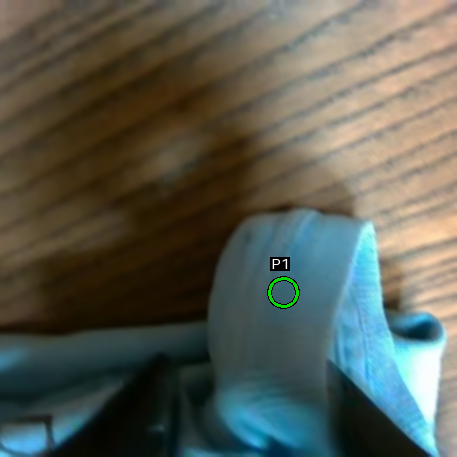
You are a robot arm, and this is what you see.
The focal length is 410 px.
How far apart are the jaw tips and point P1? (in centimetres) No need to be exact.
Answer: Something like 2 centimeters.
